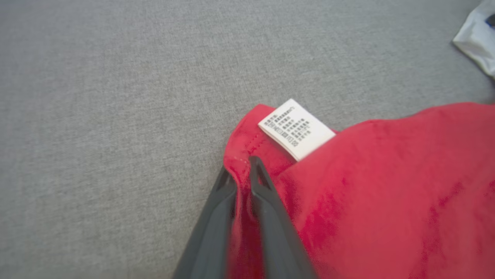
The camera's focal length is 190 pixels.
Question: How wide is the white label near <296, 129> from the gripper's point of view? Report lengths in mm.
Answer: about 31 mm

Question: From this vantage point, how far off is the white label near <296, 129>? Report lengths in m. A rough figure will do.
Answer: about 0.10 m

